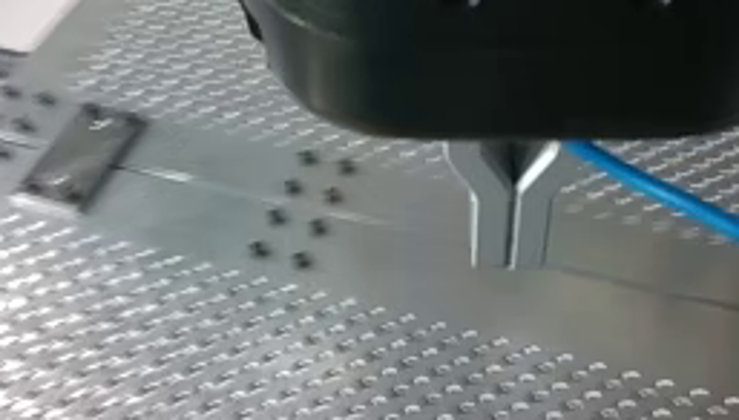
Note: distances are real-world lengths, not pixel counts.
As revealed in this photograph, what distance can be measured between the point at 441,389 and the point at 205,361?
0.14 meters

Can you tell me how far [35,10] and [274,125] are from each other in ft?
4.62

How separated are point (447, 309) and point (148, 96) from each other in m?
0.30

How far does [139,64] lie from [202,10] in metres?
0.08

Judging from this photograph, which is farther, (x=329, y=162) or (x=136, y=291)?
(x=329, y=162)

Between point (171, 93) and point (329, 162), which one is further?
point (171, 93)

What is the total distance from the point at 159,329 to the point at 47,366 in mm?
66

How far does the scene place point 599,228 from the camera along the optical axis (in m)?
0.59

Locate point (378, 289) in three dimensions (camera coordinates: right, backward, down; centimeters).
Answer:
(0.6, -56.7, 5.1)

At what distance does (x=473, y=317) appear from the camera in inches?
21.58

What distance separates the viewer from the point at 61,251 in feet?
1.96

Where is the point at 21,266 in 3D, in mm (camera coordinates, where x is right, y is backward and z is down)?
(-225, -592, 36)

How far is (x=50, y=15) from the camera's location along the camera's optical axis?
6.137 ft

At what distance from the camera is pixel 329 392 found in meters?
0.52

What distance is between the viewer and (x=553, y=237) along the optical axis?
1.929ft

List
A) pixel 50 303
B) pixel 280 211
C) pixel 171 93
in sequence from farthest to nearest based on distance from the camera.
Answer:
pixel 171 93 > pixel 280 211 > pixel 50 303

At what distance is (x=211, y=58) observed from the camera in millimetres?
724

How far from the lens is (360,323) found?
55.0cm

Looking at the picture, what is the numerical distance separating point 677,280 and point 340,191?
9.40 inches

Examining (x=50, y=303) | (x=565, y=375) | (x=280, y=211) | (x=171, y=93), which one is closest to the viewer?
(x=565, y=375)

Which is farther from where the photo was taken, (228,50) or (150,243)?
(228,50)

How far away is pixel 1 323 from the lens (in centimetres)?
56.3

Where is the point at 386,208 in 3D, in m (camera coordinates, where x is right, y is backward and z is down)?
(0.012, -0.611, -0.001)
